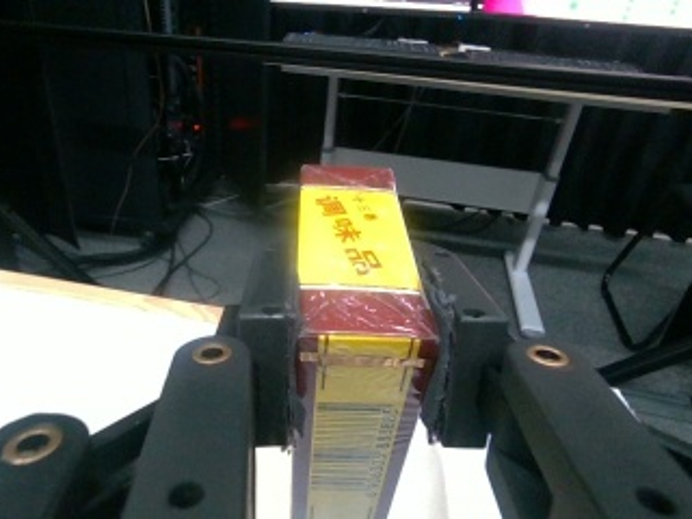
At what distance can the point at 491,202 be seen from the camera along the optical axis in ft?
5.81

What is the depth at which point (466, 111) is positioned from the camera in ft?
6.17

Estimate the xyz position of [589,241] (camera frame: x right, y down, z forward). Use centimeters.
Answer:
(108.1, -8.3, 220.3)

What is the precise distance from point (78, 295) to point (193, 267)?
1231 mm

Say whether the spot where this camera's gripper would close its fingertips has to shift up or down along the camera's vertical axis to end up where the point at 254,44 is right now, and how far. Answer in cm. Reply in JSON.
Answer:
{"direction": "up", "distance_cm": 46.9}

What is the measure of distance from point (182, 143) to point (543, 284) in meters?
1.51

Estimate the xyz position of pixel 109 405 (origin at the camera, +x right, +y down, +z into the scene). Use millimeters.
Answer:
(-191, 118, 362)

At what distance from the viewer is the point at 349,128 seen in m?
1.91

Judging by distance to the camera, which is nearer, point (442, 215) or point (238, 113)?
point (238, 113)

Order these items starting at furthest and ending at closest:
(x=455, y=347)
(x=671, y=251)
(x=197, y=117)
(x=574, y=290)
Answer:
(x=671, y=251) → (x=197, y=117) → (x=574, y=290) → (x=455, y=347)

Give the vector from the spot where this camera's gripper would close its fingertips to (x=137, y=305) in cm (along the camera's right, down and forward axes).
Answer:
(-22.5, 4.4, 37.8)

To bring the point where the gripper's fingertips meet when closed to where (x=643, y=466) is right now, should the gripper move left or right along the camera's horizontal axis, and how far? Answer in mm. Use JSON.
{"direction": "right", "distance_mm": 32}

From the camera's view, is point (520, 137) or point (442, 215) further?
point (442, 215)

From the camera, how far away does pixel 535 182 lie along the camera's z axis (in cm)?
170.4

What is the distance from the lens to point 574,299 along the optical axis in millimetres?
1790

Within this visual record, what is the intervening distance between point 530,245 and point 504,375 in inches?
71.50

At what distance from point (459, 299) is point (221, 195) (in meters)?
2.24

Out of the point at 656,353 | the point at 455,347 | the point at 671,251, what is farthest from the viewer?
the point at 671,251

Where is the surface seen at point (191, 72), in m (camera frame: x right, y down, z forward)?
(-0.660, -0.797, 1.943)

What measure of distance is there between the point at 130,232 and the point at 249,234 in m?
0.47

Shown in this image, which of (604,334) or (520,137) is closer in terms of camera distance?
(604,334)

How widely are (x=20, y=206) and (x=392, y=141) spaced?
1.36 meters

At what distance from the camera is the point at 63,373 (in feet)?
1.26

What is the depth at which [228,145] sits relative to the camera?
7.035 feet

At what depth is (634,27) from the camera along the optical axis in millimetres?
1383

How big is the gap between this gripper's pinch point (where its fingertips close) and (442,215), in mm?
2191

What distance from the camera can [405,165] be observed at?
5.710 ft
